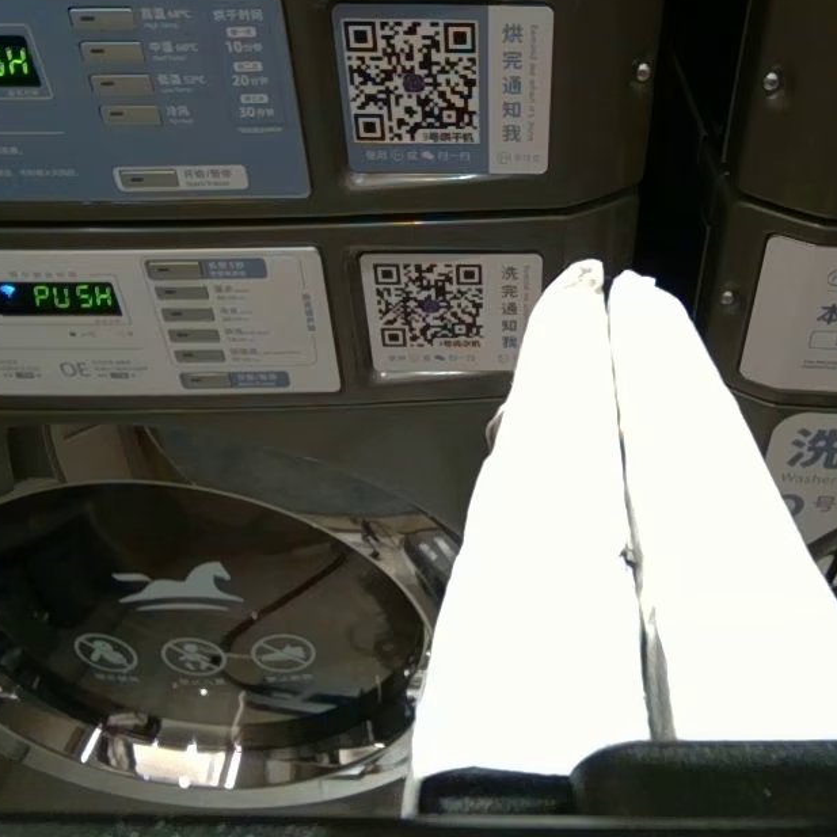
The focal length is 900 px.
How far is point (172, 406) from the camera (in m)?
0.539
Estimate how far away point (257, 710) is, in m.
0.809
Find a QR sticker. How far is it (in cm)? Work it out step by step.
Location: (411, 59)
Endpoints: (346, 82), (480, 82)
Size in pixels = 480 - 346 = 134 px
Physical size ≈ 6.2 cm
Distance from the camera = focal length * physical size / size in pixels = 900 * 6.2 / 134 = 41.6 cm
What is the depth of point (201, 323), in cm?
49.9
